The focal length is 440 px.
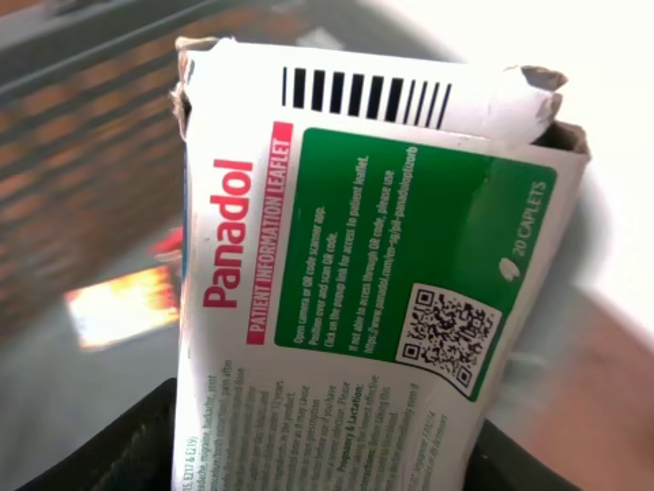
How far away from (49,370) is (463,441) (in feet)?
1.253

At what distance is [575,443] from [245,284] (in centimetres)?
56.6

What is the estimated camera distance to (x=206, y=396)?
6.7 cm

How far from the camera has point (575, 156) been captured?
59 mm

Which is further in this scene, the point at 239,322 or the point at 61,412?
the point at 61,412

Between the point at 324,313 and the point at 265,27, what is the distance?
1.043ft

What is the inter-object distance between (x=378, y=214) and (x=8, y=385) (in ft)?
1.297

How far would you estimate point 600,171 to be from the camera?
0.536 metres

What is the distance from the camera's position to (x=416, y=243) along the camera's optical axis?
6.2 cm

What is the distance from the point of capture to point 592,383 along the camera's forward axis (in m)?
0.547

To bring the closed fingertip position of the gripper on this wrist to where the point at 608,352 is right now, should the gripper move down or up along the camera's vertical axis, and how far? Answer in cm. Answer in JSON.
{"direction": "down", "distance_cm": 10.1}

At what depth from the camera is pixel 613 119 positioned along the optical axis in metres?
0.499

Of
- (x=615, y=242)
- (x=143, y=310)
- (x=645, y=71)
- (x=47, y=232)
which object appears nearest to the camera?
(x=47, y=232)

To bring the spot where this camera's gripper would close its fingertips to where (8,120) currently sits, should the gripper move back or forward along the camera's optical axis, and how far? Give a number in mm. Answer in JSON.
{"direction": "forward", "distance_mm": 130}

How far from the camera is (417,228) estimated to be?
0.062m

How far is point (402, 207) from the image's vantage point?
0.061m

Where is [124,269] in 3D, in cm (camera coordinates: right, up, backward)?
(-19.1, -2.2, -40.4)

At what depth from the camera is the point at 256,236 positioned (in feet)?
0.200

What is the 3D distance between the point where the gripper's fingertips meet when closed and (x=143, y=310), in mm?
339

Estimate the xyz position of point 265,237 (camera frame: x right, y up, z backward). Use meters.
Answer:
(-0.009, 0.001, -0.061)

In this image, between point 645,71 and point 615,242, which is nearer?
point 645,71

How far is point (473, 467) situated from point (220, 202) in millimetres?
54

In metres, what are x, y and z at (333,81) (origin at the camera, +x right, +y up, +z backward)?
(0.001, 0.022, -0.059)

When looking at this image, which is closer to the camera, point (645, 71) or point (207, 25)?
point (207, 25)

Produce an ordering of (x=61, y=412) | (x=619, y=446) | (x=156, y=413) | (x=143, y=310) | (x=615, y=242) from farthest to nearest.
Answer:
(x=615, y=242) → (x=619, y=446) → (x=143, y=310) → (x=61, y=412) → (x=156, y=413)

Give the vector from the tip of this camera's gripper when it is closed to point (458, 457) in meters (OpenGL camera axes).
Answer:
(0.028, 0.001, 0.026)

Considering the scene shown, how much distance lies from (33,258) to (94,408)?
0.132m
